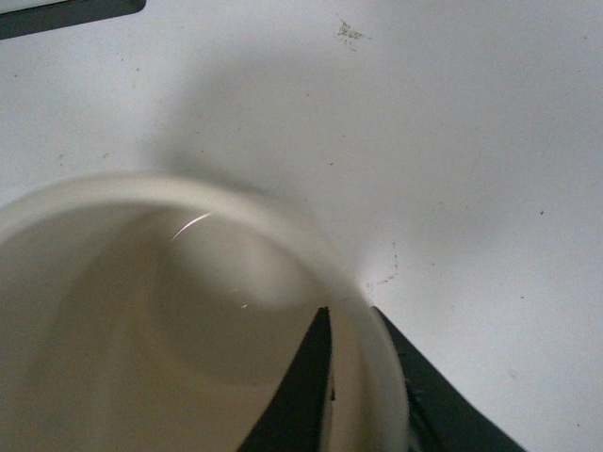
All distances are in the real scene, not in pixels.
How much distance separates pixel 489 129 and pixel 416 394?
11.6 cm

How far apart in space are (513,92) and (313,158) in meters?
0.081

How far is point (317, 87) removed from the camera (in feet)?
0.480

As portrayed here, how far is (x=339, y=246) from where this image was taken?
5.90 inches

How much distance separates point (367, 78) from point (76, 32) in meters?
0.118

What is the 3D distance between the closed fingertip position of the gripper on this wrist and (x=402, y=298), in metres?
0.060

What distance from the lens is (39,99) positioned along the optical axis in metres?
0.152

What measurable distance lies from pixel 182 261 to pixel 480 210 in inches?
4.68

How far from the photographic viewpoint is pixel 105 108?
151 millimetres

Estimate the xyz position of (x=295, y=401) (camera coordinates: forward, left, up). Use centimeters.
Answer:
(6.6, 0.1, -3.0)

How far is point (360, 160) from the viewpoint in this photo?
0.483 feet

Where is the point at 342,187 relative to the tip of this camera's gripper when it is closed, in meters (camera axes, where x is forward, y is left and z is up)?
(0.048, -0.008, 0.039)

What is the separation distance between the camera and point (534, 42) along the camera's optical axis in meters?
0.142

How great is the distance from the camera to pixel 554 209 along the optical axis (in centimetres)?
14.6

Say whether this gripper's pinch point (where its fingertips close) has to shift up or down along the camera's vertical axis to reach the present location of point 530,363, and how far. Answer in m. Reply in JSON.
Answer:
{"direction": "down", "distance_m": 0.032}

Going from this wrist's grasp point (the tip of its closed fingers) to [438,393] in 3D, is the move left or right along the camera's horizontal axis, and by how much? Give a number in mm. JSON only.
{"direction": "right", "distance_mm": 17}

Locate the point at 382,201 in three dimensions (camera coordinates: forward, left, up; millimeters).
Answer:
(148, -31, 11)

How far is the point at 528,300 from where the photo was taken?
0.488 feet

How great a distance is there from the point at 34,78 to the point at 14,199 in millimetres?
50

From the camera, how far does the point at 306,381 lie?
71 millimetres

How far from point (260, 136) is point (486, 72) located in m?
0.091

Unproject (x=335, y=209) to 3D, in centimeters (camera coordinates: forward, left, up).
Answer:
(14.9, -1.3, 0.8)
